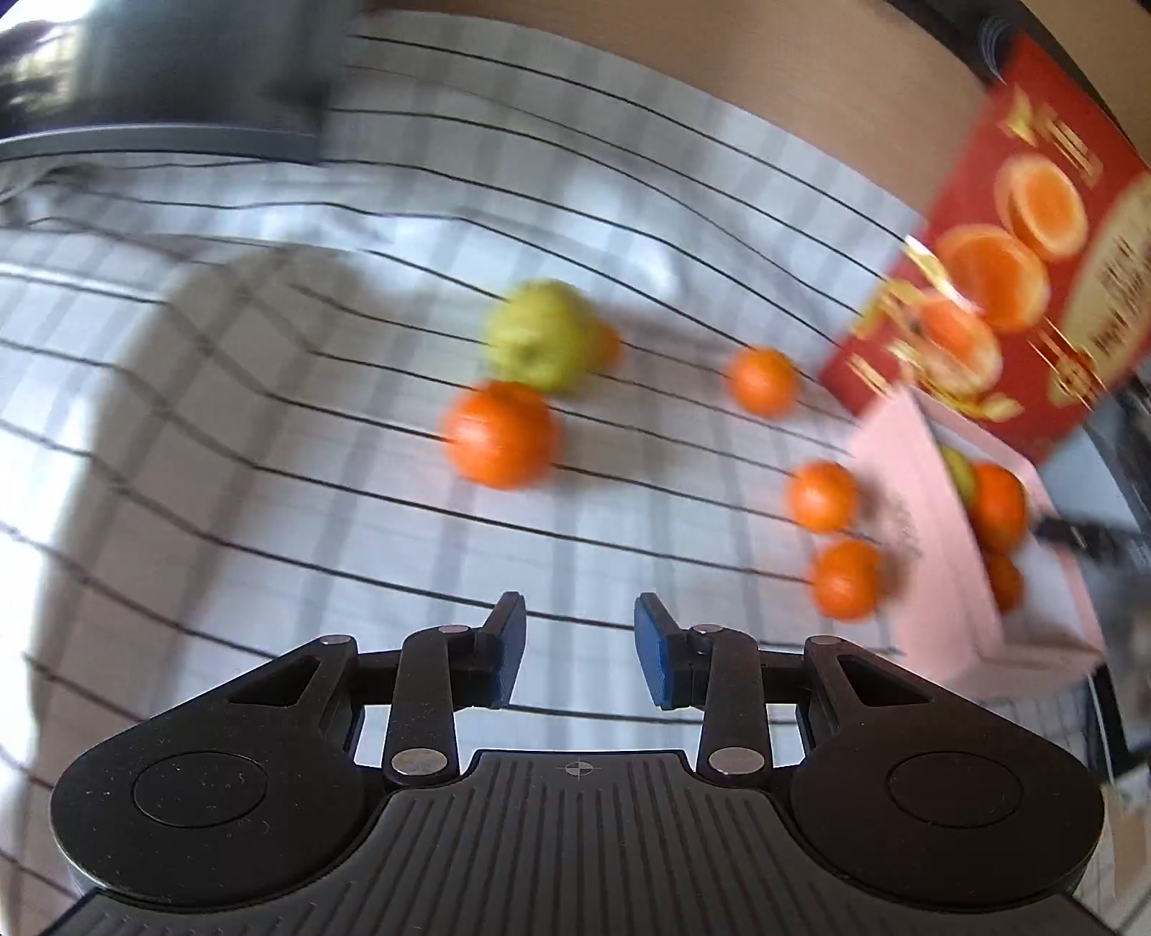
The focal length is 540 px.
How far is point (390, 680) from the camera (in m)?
0.09
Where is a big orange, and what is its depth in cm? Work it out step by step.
Pixel: (501, 433)
Edges: (447, 448), (555, 422)
Size in the image = √((555 − 447)² + (448 − 422)²) = 111 px
Physical size ≈ 4.5 cm
Depth = focal length × physical size ÷ size in the image = 540 × 4.5 ÷ 111 = 21.9 cm
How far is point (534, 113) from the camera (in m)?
0.30
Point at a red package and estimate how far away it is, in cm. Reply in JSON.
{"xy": [1016, 310], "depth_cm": 27.6}
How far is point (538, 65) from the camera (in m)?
0.28
